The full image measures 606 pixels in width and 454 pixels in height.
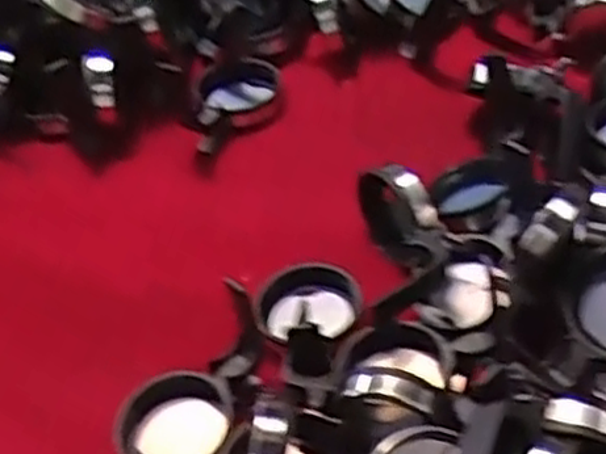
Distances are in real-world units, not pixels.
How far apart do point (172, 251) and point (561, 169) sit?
288 mm

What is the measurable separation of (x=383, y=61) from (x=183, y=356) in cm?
30.6

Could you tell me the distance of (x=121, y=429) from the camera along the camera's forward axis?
56.7 centimetres

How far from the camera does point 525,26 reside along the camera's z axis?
2.512 ft

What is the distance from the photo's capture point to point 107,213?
2.251 feet

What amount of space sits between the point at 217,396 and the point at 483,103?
0.30m

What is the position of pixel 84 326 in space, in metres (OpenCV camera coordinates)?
(-0.147, 0.068, 0.633)

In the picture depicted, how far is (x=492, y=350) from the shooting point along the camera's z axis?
52.8 centimetres

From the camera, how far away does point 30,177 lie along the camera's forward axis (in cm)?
73.0

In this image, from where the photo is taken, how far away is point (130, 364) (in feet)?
2.01

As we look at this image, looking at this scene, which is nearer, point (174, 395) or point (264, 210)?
point (174, 395)

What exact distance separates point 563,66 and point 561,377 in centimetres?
25.3

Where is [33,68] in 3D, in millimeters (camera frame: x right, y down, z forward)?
(-207, -122, 737)

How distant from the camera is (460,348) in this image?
52.6 cm

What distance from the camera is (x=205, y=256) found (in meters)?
0.68

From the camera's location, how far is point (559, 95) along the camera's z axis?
64.8 cm

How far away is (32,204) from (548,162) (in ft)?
1.27

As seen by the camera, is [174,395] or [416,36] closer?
[174,395]

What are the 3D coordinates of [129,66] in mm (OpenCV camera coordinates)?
(-131, -122, 720)

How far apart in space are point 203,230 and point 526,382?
29.6 cm
